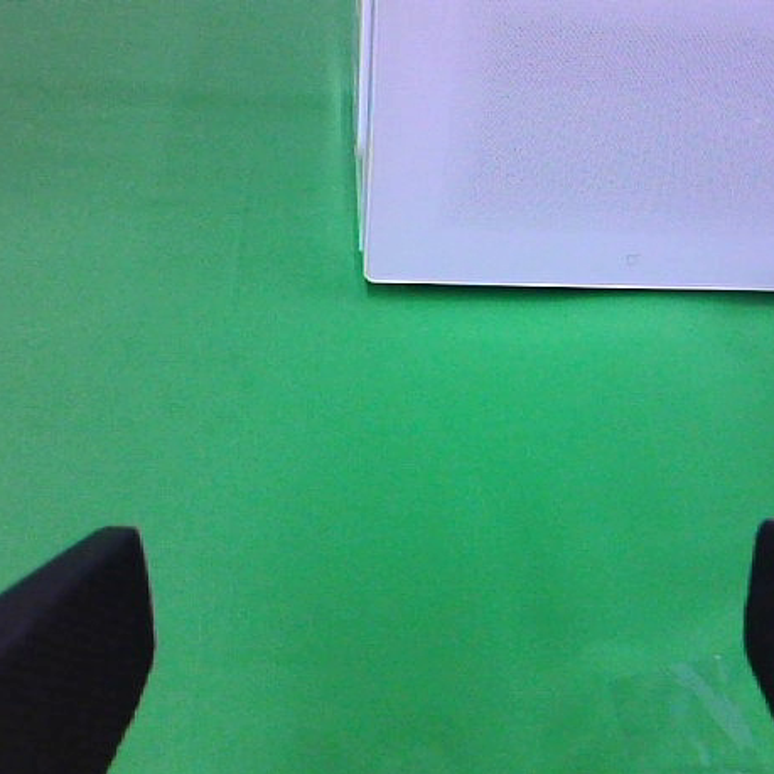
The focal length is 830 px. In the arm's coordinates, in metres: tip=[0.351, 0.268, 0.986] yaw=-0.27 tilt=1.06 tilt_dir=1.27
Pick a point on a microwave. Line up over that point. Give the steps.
Microwave: at (675, 137)
Going straight down, the gripper lands: below the picture
Offset right in the picture: about 0.141 m
Offset up in the picture: about 0.351 m
Picture right, in the arm's axes = (cos(yaw), sin(yaw)) = (cos(-0.27), sin(-0.27)) = (0.964, -0.267)
Picture up, in the arm's axes = (-sin(yaw), cos(yaw)) = (0.267, 0.964)
Move = offset right * picture right + offset up * picture up = 0.141 * (0.964, -0.267) + 0.351 * (0.267, 0.964) = (0.230, 0.301) m
Goal = tip + move = (0.351, 0.268) + (0.230, 0.301) = (0.581, 0.569) m
Distance to move = sqrt(0.230^2 + 0.301^2) = 0.379 m
Lined up before the move (within 0.02 m)? 0.379 >= 0.02, so no
